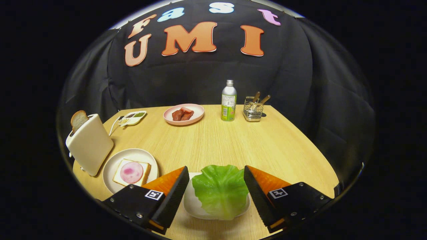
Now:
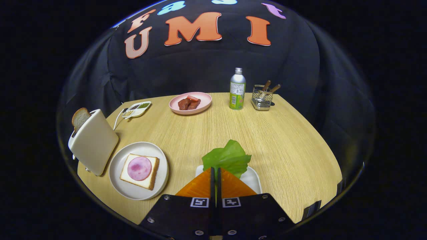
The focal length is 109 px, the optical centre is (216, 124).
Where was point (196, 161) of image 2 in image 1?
hidden
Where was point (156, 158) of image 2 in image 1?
[148, 164]
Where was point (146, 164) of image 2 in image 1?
[138, 168]
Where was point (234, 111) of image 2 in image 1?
[225, 123]
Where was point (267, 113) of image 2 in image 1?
[258, 124]
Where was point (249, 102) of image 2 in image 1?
[240, 114]
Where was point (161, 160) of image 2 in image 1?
[152, 166]
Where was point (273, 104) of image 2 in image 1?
[264, 115]
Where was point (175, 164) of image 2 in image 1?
[165, 170]
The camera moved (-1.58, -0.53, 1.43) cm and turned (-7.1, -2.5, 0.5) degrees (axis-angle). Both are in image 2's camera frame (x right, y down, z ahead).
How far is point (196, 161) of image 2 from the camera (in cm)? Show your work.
Same point in image 1: hidden, so can't triangulate
Depth: about 26.2 cm
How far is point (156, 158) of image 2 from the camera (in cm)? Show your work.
Same point in image 1: (148, 164)
Lens distortion: too large to triangulate
Depth: about 23.6 cm
